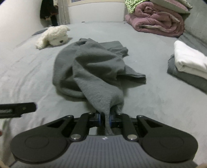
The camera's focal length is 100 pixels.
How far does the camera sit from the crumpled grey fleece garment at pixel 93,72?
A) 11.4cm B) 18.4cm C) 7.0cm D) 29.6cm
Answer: B
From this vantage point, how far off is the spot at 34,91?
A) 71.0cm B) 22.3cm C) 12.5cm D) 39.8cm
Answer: B
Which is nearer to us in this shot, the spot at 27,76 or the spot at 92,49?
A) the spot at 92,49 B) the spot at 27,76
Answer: A
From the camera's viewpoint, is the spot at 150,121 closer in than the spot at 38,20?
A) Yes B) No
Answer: A
